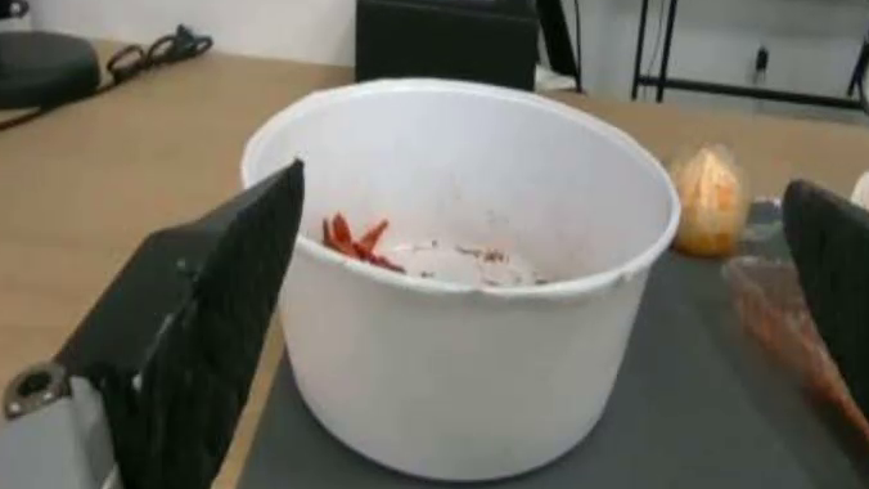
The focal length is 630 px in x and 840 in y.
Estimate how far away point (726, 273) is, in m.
0.43
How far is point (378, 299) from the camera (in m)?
0.25
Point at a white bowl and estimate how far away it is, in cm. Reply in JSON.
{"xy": [456, 377], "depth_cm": 26.3}
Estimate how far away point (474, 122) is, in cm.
44.2
